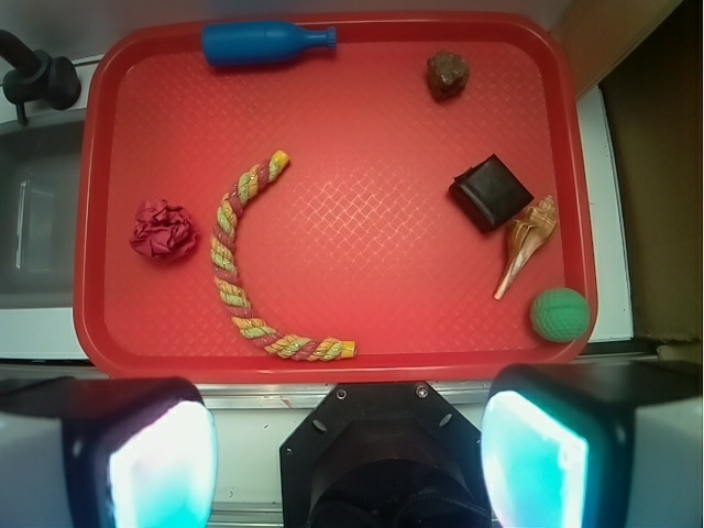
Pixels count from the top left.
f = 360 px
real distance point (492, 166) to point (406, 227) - 79 millimetres
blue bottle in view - yes
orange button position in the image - not in frame
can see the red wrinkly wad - yes
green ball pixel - (560, 314)
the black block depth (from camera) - 271 millimetres
